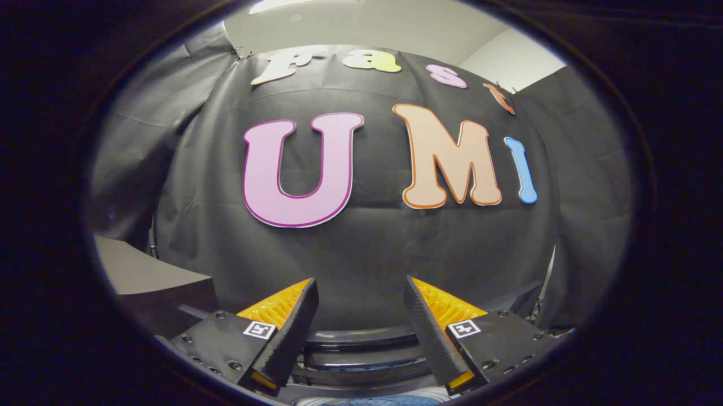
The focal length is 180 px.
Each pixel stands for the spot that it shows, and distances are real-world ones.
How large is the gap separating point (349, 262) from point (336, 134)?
12.15 inches

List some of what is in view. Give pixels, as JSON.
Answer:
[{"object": "washing machine", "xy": [362, 353]}]

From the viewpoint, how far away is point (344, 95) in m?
0.404

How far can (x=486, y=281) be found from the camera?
0.355 metres

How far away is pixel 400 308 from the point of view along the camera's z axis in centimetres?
33.1

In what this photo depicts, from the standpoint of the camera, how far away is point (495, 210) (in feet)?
1.276

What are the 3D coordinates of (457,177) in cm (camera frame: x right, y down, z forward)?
(21.3, -8.6, 38.2)

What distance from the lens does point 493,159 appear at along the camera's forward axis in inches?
16.68

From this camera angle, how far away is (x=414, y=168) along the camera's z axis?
0.376 m

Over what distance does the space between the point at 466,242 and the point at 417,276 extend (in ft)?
0.466

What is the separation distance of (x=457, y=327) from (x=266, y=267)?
356 millimetres

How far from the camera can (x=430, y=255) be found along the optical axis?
352 millimetres

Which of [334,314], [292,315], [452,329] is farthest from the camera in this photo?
[334,314]

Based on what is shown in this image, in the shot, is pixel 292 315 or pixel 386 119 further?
pixel 386 119

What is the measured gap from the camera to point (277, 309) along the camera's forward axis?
0.090m

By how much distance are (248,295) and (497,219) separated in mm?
625

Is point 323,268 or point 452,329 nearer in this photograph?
point 452,329

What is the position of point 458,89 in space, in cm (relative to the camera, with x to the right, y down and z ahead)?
(35.2, -52.0, 48.0)
